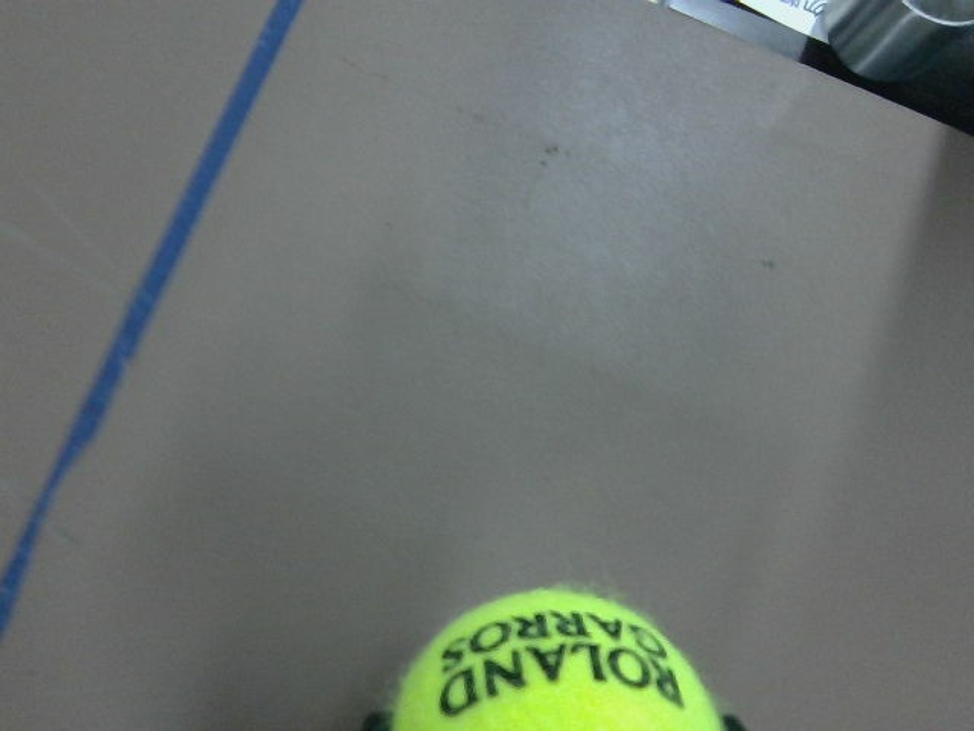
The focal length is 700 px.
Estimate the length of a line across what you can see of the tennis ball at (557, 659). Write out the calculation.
Actual span ≈ 5.5 cm
Edges: (417, 659), (684, 659)
Span in pixels = 684 - 417 = 267 px
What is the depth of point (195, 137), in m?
0.294
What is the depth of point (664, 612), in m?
0.282
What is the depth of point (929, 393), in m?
0.297
